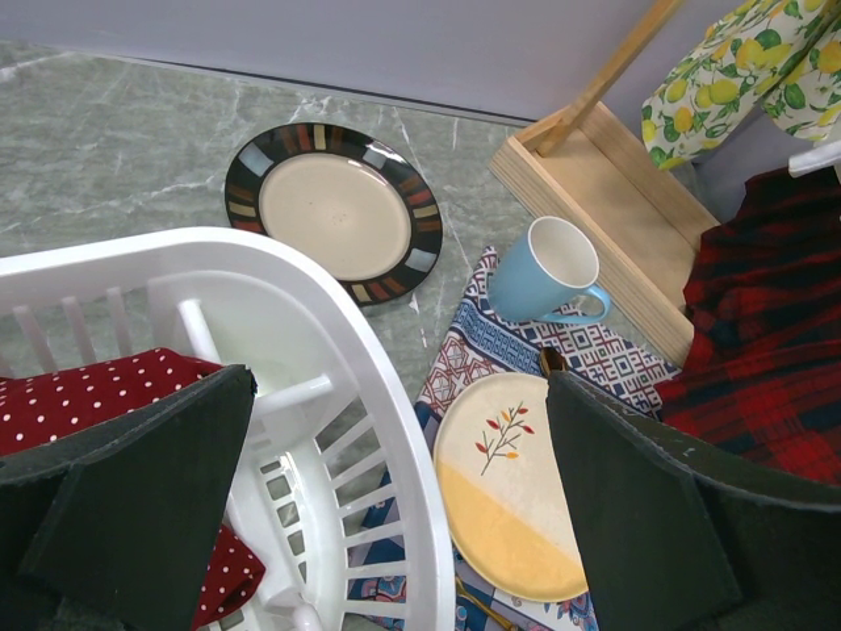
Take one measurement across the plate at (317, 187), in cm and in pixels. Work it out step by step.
Real span: about 22.3 cm
Edge pixels: (245, 146), (434, 262)
Span in pixels = sqrt((434 - 245)^2 + (262 - 146)^2) = 222 px
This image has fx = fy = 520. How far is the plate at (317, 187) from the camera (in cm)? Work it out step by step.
Distance = focal length * real span / span in pixels = 520 * 22.3 / 222 = 52.2 cm
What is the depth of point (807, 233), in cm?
61.6
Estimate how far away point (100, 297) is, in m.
0.294
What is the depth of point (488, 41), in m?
0.639
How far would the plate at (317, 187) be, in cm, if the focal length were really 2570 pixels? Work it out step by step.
Distance = focal length * real span / span in pixels = 2570 * 22.3 / 222 = 258.2 cm
